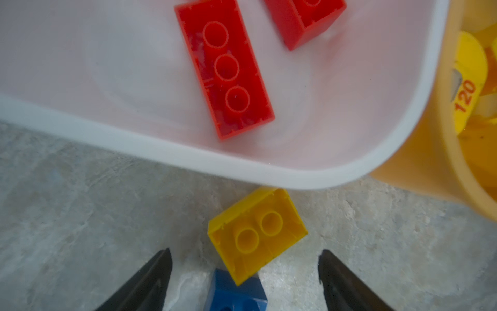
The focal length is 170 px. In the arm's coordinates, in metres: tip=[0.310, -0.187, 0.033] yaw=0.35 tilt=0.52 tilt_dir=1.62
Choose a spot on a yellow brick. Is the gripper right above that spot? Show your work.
Yellow brick: pixel (256, 233)
Going straight down, the gripper lands at: (242, 258)
Offset right in the image ≈ 0.008 m
Offset up in the image ≈ 0.012 m
Image right, in the arm's axes = (cos(yaw), sin(yaw)) = (cos(0.35), sin(0.35)) = (0.939, 0.343)
Image up, in the arm's axes = (-sin(yaw), cos(yaw)) = (-0.343, 0.939)
Move = offset right * image right + offset up * image up = 0.008 * (0.939, 0.343) + 0.012 * (-0.343, 0.939) = (0.003, 0.014) m
Target = tip + move = (0.310, -0.187) + (0.003, 0.014) = (0.313, -0.173) m
Length of the move = sqrt(0.003^2 + 0.014^2) = 0.014 m
Lined up (within 0.02 m)? 0.014 < 0.02, so yes
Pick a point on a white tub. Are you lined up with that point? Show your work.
White tub: pixel (242, 172)
Going straight down, the gripper lands at: (242, 258)
Offset right in the image ≈ -0.008 m
Offset up in the image ≈ 0.045 m
Image right, in the arm's axes = (cos(yaw), sin(yaw)) = (cos(0.35), sin(0.35)) = (0.939, 0.343)
Image up, in the arm's axes = (-sin(yaw), cos(yaw)) = (-0.343, 0.939)
Move = offset right * image right + offset up * image up = -0.008 * (0.939, 0.343) + 0.045 * (-0.343, 0.939) = (-0.023, 0.040) m
Target = tip + move = (0.310, -0.187) + (-0.023, 0.040) = (0.287, -0.147) m
Length of the move = sqrt((-0.023)^2 + 0.040^2) = 0.046 m
Lined up (within 0.02 m)? 0.046 >= 0.02, so no
